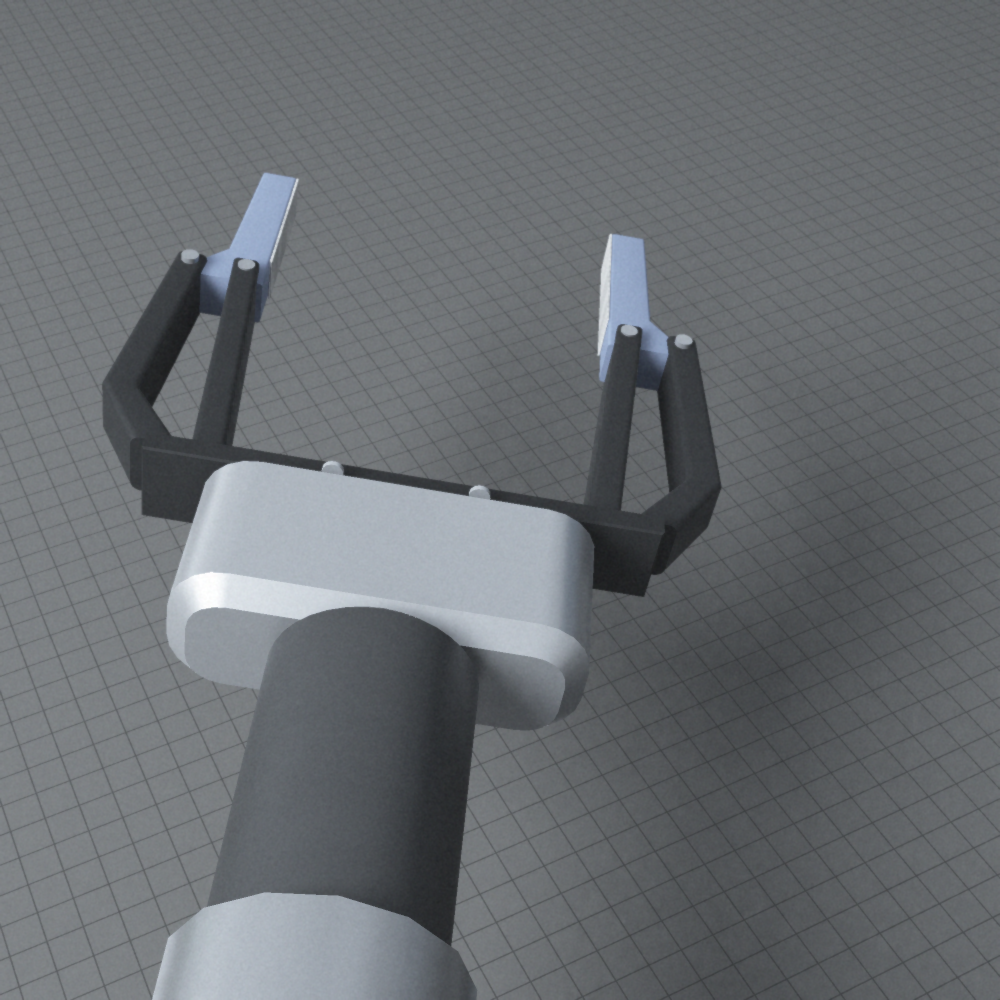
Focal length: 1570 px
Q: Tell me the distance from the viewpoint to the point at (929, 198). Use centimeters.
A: ~65.3 cm
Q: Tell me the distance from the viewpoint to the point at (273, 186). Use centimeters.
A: ~45.0 cm
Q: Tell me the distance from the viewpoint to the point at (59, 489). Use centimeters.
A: ~52.4 cm
